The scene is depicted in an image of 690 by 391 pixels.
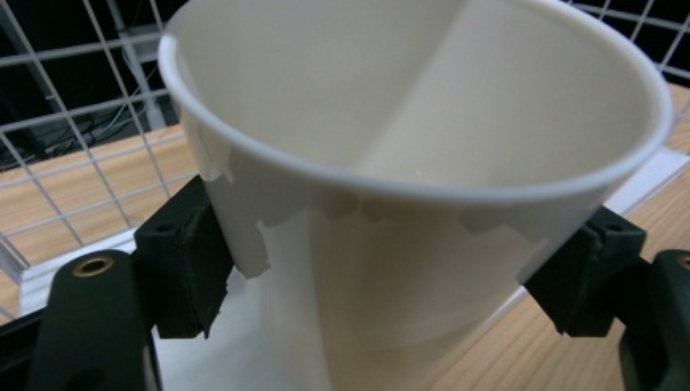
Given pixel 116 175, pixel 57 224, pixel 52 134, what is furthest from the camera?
pixel 52 134

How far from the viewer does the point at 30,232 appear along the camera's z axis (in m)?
0.212

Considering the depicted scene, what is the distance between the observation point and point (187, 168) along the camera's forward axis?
0.869ft

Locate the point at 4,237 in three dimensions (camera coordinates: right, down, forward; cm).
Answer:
(-17.1, 2.1, 17.6)

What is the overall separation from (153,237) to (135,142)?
0.268m

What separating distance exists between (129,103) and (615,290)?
0.203 m

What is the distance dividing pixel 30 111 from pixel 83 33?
1.343ft

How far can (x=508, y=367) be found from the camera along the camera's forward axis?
14.9cm

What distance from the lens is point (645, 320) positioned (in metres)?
0.069

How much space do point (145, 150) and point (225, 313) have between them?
0.191 m

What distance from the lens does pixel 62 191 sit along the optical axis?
9.61 inches

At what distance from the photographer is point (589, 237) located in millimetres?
72

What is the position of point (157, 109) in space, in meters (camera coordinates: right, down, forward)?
(-0.904, -0.413, 1.688)

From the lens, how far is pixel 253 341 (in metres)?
0.143

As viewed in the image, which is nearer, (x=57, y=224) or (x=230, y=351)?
(x=230, y=351)

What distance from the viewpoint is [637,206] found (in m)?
0.230

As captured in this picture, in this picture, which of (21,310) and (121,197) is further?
(121,197)
